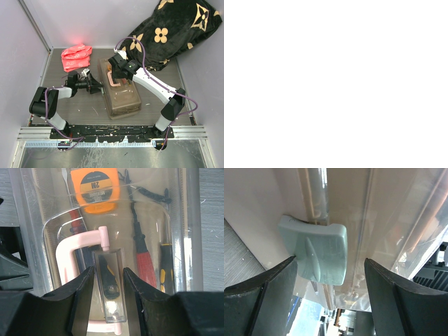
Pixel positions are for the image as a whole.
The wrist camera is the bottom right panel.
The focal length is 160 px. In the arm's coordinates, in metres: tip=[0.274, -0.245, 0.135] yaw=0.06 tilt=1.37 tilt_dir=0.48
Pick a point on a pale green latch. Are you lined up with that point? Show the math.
Pale green latch: pixel (319, 251)
Going straight down, the gripper lands at: (225, 245)
Offset right in the image ≈ -0.018 m (as if seen from straight overhead; perspective puts the point's pixel right of the landing spot)
Offset up in the image ≈ 0.019 m (as if seen from straight overhead; perspective puts the point's pixel below the landing spot)
Image right, in the arm's axes = (cos(yaw), sin(yaw)) = (cos(0.06), sin(0.06)) = (0.998, 0.060)
Image up, in the arm's axes = (-sin(yaw), cos(yaw)) = (-0.060, 0.998)
Move = offset right * image right + offset up * image up = -0.018 * (0.998, 0.060) + 0.019 * (-0.060, 0.998) = (-0.019, 0.018) m
Goal = tip + move = (0.274, -0.245) + (-0.019, 0.018) = (0.255, -0.227) m
Distance to move = sqrt((-0.019)^2 + 0.018^2) = 0.026 m
Lined up (within 0.02 m)? 0.026 >= 0.02, so no
